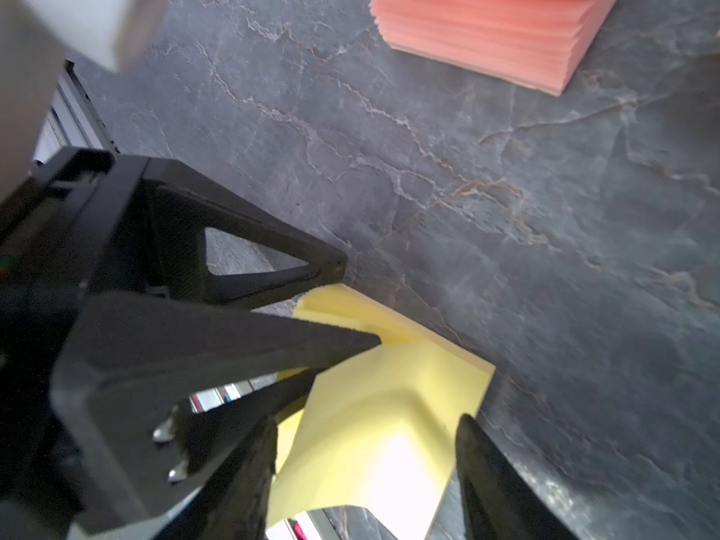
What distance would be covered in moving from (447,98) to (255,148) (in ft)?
0.378

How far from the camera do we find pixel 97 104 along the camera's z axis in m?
0.305

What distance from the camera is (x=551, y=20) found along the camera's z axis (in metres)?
0.083

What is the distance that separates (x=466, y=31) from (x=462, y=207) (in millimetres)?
56

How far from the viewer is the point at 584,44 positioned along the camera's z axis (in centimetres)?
9.1

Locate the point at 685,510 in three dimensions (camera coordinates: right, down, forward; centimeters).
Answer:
(9.5, 6.5, 8.9)

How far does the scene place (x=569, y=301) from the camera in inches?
4.02

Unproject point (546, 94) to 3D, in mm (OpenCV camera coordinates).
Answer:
(66, -58, 104)

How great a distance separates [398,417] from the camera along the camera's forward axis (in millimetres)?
100

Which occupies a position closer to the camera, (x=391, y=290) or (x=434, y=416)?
(x=434, y=416)

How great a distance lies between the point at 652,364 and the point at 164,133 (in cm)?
30.9

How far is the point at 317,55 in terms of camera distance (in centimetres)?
15.7

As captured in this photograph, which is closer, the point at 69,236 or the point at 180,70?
the point at 69,236

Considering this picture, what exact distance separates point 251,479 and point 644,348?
0.116m

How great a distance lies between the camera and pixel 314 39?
0.517ft

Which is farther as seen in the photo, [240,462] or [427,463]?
[427,463]

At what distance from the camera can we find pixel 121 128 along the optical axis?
0.277 meters

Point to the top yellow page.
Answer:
(377, 420)
